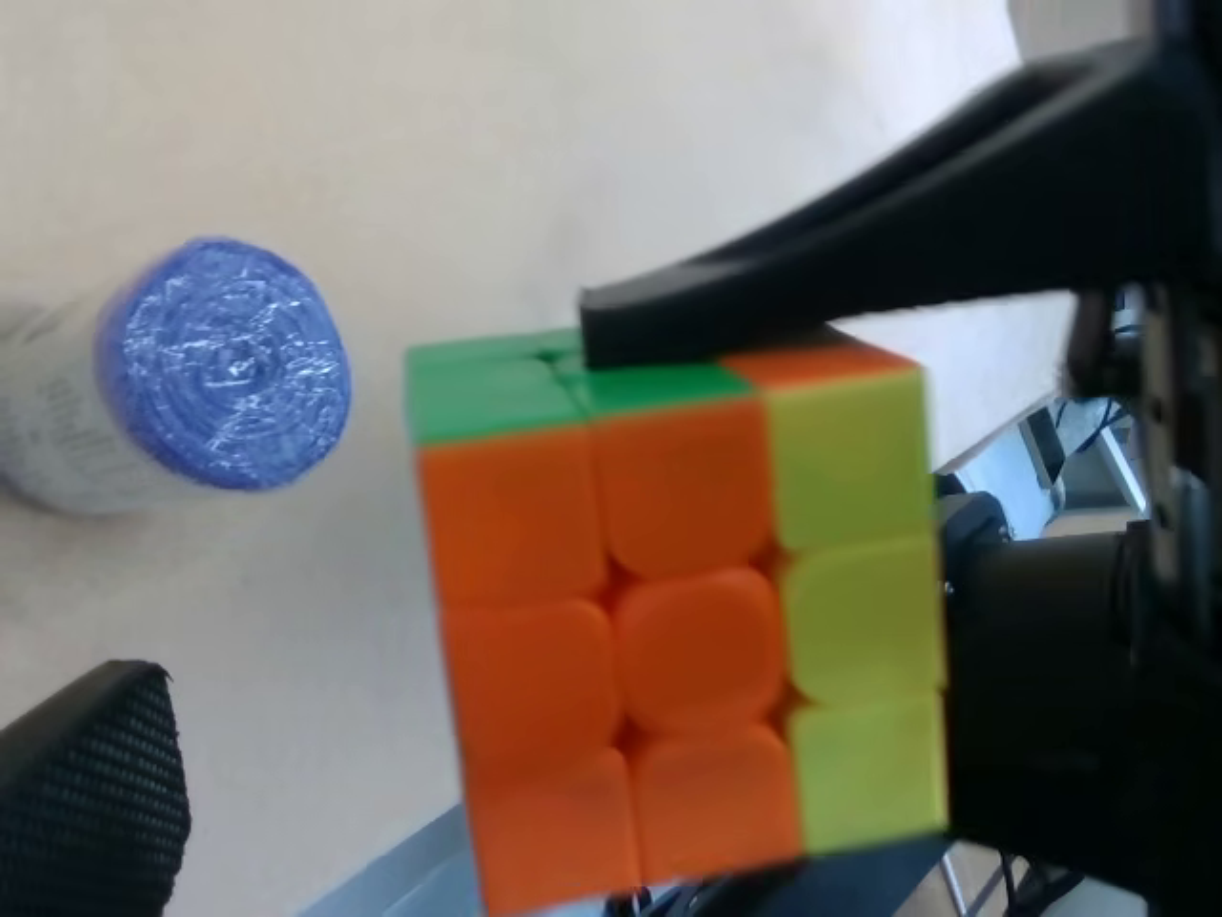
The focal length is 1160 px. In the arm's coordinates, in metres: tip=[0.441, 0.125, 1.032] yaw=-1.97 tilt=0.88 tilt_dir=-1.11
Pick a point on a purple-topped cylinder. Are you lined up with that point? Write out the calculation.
Purple-topped cylinder: pixel (216, 369)
Going straight down, the gripper lands at: (538, 732)
Gap right in the picture ~ 0.016 m (measured parallel to the ground, though from here the point appears left of the landing spot)
Gap up in the picture ~ 0.087 m
Picture right, in the arm's axes = (cos(yaw), sin(yaw)) = (cos(-1.97), sin(-1.97)) = (-0.389, -0.921)
Picture up, in the arm's axes = (-sin(yaw), cos(yaw)) = (0.921, -0.389)
Move = gap right * picture right + gap up * picture up = 0.016 * (-0.389, -0.921) + 0.087 * (0.921, -0.389) = (0.074, -0.049) m
Goal = tip + move = (0.441, 0.125) + (0.074, -0.049) = (0.515, 0.076) m
Distance to move = sqrt(0.074**2 + (-0.049)**2) = 0.089 m
Lined up (within 0.02 m)? 0.089 >= 0.02, so no
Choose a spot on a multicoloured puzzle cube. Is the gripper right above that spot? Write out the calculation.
Multicoloured puzzle cube: pixel (659, 612)
Going straight down, the gripper lands at: (538, 732)
Gap right in the picture ~ 0.010 m
Gap up in the picture ~ 0.013 m
Picture right, in the arm's axes = (cos(yaw), sin(yaw)) = (cos(-1.97), sin(-1.97)) = (-0.389, -0.921)
Picture up, in the arm's axes = (-sin(yaw), cos(yaw)) = (0.921, -0.389)
Move = gap right * picture right + gap up * picture up = 0.010 * (-0.389, -0.921) + 0.013 * (0.921, -0.389) = (0.008, -0.014) m
Goal = tip + move = (0.441, 0.125) + (0.008, -0.014) = (0.449, 0.111) m
Distance to move = sqrt(0.008**2 + (-0.014)**2) = 0.016 m
Lined up (within 0.02 m)? 0.016 < 0.02, so yes
